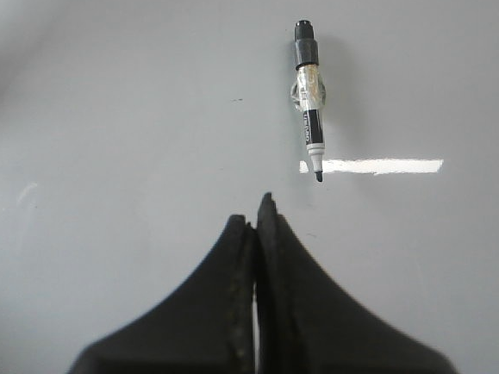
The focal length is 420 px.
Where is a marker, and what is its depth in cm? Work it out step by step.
Position in the image: (308, 90)
Opposite edges: (308, 21), (308, 152)
Size in the image = 152 - 21 = 131 px
Real size: about 11.2 cm
Distance from the camera = focal length * real size / size in the image = 420 * 11.2 / 131 = 35.9 cm
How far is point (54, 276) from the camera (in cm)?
35.5
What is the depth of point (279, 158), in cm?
36.5
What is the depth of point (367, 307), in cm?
34.5
